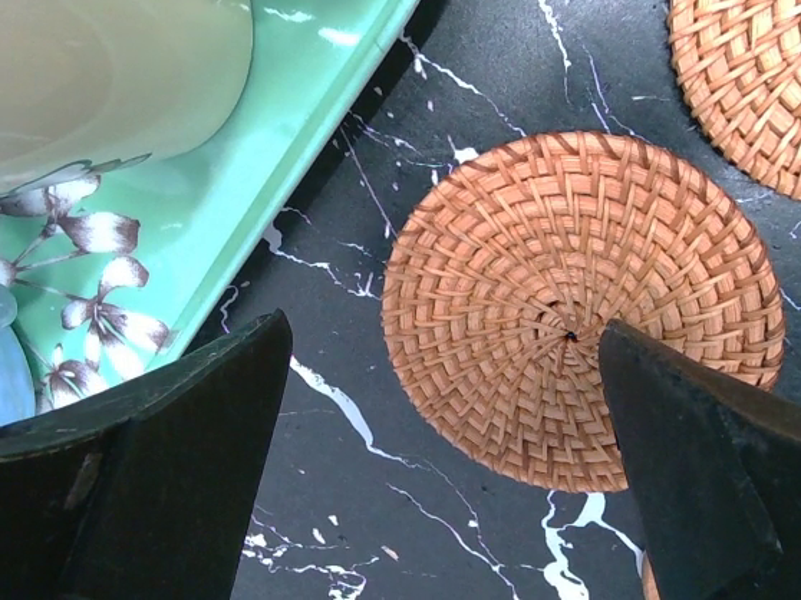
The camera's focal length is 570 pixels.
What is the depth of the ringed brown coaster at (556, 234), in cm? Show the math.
Actual size ≈ 9.8 cm
Edges: (420, 411), (728, 198)
Size in the image = √((728 - 420)² + (411 - 198)²) = 374 px
Distance from the camera = focal length · actual size / size in the image = 570 · 9.8 / 374 = 14.9 cm
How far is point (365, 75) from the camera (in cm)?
13.1
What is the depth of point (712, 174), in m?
0.14
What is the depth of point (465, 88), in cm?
14.5
